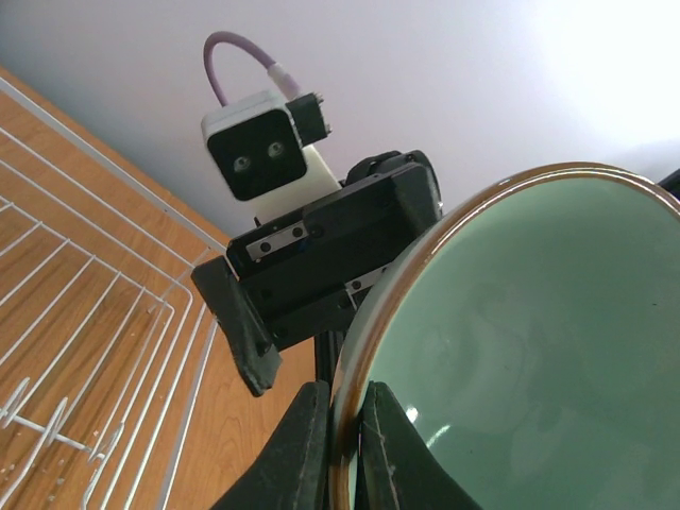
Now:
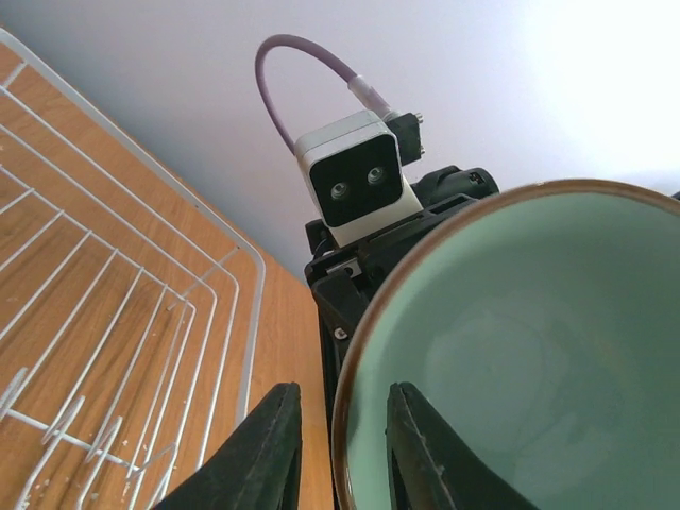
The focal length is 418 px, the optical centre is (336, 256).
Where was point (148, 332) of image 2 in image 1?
[125, 332]
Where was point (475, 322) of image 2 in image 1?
moved
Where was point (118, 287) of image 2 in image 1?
[96, 292]
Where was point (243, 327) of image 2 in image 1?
hidden
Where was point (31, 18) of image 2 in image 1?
[21, 58]
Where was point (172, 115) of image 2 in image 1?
[156, 136]
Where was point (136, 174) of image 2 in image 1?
[120, 191]
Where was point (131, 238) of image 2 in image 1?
[112, 248]
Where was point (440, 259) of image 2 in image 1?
moved
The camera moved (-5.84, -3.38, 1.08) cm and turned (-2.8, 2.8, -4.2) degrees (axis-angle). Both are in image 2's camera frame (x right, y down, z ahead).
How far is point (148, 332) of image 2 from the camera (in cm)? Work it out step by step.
Same point in image 1: (125, 332)
Lens distortion: small
Without the rotation = (125, 332) rotated by (2.8, -2.8, 4.2) degrees = (96, 296)
Parallax in x = 96 - 148 = -52 px
Pixels from centre = 96 - 336 = -240 px
Depth = (focal length * move right - pixels from centre * move ahead) / parallax = (418 * (-5.84) - (-240) * 1.08) / (-52) = (-2441.12 - (-259.2)) / (-52) = -2181.92 / (-52) = 42.0 cm
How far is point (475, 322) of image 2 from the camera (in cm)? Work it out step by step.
Same point in image 1: it moved, so can't triangulate
Depth ≈ 13.0 cm
